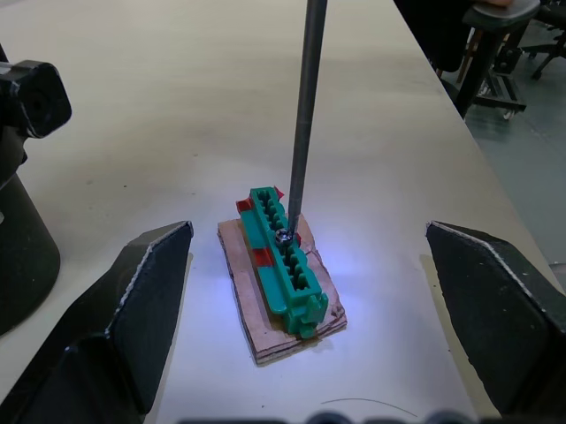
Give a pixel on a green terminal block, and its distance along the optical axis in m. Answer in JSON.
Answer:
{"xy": [285, 261], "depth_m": 0.098}

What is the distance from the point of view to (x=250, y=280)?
0.104 metres

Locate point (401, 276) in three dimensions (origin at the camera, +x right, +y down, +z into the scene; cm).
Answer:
(3.7, 2.0, 11.0)

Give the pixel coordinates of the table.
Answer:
[160,106]

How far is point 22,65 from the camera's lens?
67 millimetres

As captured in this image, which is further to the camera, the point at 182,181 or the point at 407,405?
the point at 182,181

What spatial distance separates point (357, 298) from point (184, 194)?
7.6 centimetres

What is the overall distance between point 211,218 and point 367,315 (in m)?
0.063

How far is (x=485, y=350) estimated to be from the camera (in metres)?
0.073

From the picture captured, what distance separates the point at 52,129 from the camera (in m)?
0.072

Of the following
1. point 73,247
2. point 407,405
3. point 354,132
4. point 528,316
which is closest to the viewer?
point 528,316

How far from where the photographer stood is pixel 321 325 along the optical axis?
9.5 centimetres

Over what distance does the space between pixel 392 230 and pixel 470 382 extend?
0.176ft

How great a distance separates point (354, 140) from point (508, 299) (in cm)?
11.8

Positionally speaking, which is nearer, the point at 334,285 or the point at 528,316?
the point at 528,316

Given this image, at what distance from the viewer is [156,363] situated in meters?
0.078

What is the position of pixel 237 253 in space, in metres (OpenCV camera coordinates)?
(-0.014, 0.013, 0.112)

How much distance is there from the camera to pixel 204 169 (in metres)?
0.149

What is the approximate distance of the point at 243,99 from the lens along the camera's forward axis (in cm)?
20.2
